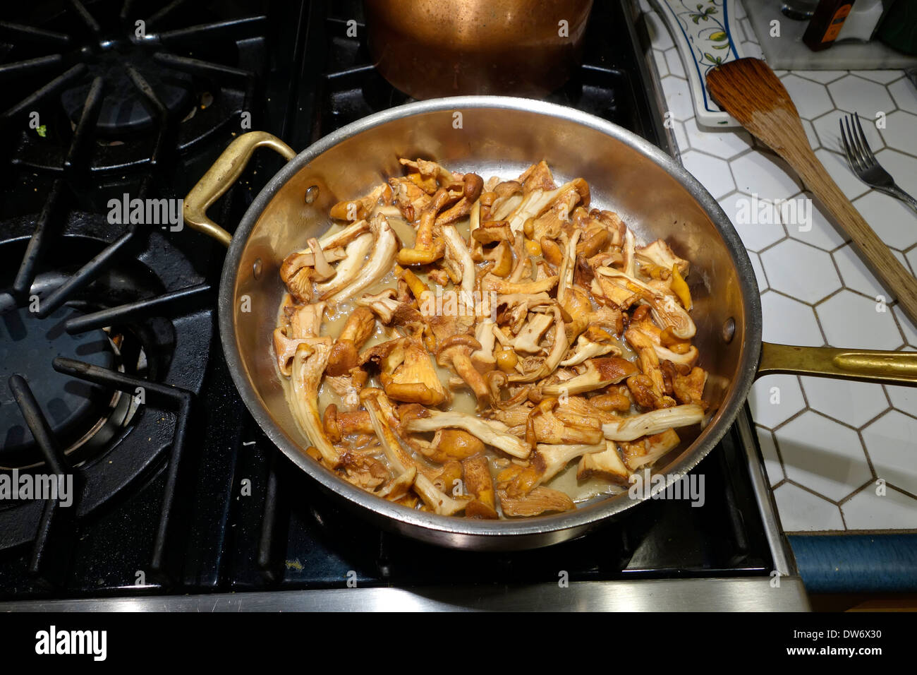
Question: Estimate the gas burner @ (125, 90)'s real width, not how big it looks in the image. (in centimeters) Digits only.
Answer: 9.3

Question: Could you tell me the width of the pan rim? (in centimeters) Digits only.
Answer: 26.6

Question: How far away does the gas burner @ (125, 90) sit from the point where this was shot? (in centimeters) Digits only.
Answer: 54.9

